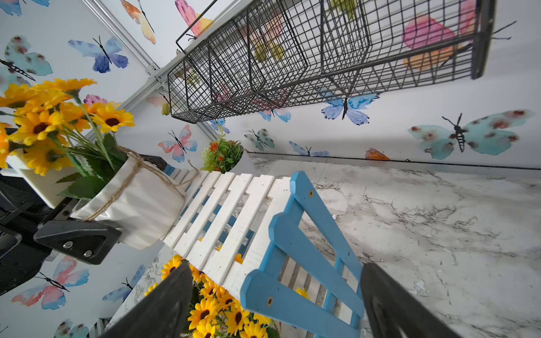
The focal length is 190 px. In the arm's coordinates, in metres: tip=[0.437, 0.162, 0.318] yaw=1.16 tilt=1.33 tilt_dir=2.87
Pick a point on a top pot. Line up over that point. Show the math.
Top pot: pixel (140, 205)
Spot straight below the gripper: below the image
Offset right in the image ≈ -0.177 m
Offset up in the image ≈ 0.100 m
Image right, in the arm's axes = (cos(yaw), sin(yaw)) = (cos(1.16), sin(1.16)) = (0.399, 0.917)
Image up, in the arm's axes = (-sin(yaw), cos(yaw)) = (-0.917, 0.399)
Move = offset right · image right + offset up · image up = -0.177 · (0.399, 0.917) + 0.100 · (-0.917, 0.399) = (-0.162, -0.122) m
Goal = tip + move = (0.437, 0.162) + (-0.162, -0.122) = (0.275, 0.040) m
Length of the move = √((-0.162)² + (-0.122)²) = 0.203 m
Lined up before moving (within 0.02 m)? 0.203 ≥ 0.02, so no
